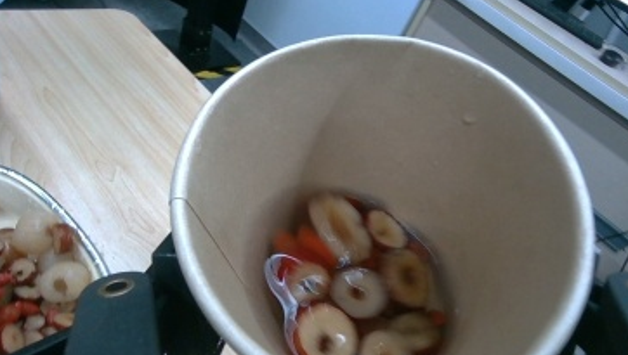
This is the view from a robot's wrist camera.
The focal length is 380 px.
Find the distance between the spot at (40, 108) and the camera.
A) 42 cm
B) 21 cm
A)
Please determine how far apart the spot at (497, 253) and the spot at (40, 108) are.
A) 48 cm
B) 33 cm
A)
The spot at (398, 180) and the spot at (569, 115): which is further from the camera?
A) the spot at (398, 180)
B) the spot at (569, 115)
B)
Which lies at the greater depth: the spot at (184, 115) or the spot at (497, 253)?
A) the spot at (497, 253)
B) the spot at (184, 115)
B)
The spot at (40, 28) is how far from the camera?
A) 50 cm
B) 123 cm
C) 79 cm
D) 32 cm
A)
